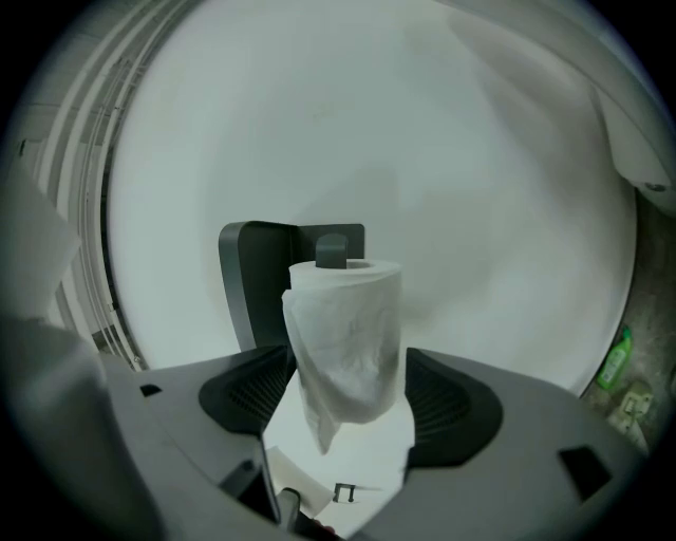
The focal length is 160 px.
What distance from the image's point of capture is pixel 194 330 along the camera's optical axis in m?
0.264

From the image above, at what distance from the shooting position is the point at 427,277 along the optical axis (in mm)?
168

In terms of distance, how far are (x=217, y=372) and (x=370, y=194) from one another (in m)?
0.182

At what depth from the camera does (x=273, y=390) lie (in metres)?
0.069

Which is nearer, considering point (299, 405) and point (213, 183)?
point (213, 183)

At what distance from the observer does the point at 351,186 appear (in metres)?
0.160

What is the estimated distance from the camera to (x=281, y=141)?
158mm

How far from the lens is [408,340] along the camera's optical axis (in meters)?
0.190

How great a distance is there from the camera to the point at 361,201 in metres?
0.162

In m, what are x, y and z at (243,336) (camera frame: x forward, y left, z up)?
(0.118, 0.081, -0.057)

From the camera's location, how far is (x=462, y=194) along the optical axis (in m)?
0.141

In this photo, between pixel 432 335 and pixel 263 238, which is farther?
pixel 432 335

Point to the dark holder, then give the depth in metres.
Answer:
(251, 280), 0.112 metres

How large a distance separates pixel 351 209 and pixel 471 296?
181mm

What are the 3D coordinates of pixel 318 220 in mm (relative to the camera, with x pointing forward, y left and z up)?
(174, 23, 56)

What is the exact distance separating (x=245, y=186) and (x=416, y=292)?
9.95 inches

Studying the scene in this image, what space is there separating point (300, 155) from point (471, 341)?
33.1 centimetres

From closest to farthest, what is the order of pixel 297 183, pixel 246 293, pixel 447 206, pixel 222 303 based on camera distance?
1. pixel 246 293
2. pixel 447 206
3. pixel 297 183
4. pixel 222 303
